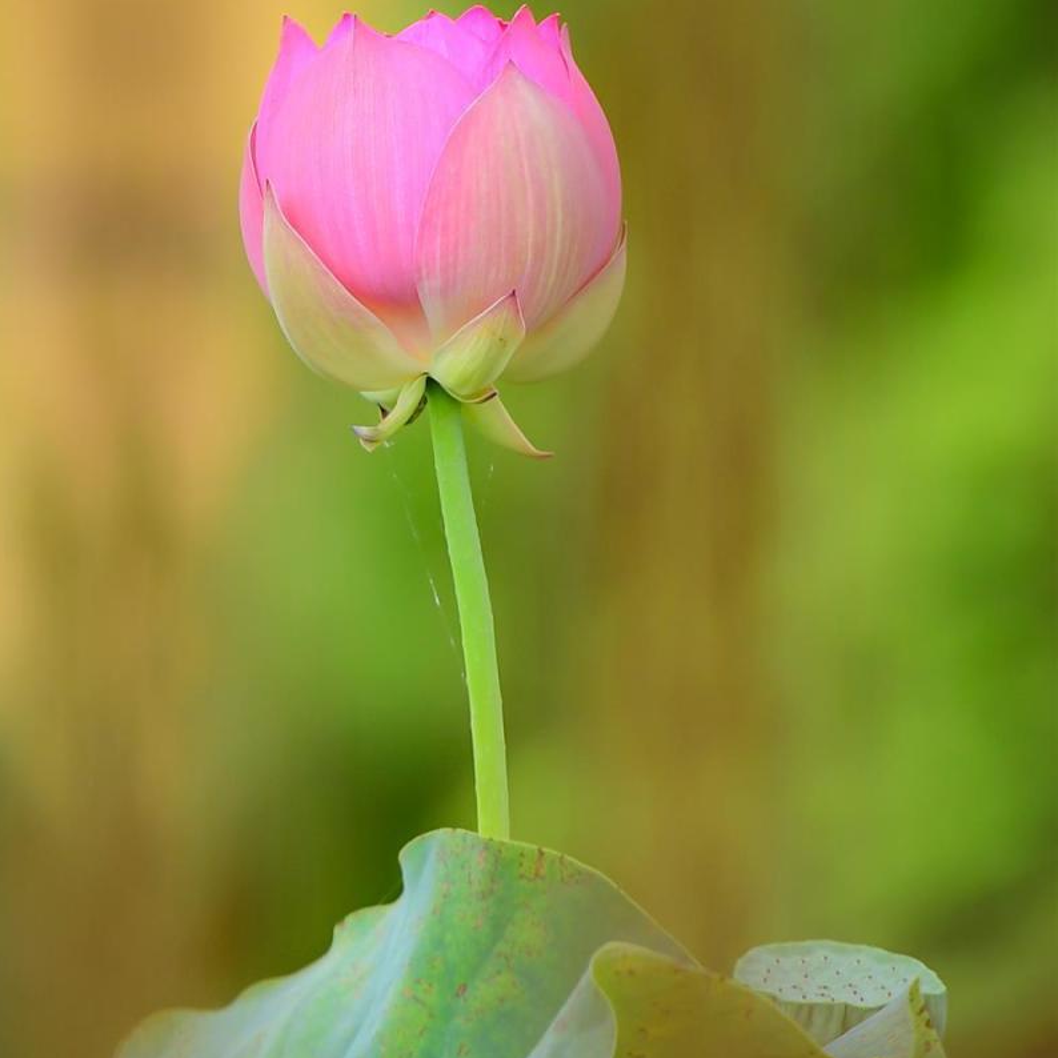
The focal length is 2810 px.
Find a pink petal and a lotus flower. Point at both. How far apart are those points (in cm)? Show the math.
Pink petal: pixel (364, 156), depth ≈ 74.3 cm
Lotus flower: pixel (436, 209), depth ≈ 73.6 cm
Difference in the image plane ≈ 2.4 cm
Depth difference = 74.3 - 73.6 = 0.7 cm
Total distance = √(difference in the image plane² + depth difference²) = √(2.4² + 0.7²) = 2.5 cm
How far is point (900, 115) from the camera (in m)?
0.99
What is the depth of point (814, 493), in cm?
99.2
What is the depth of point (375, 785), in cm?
99.6
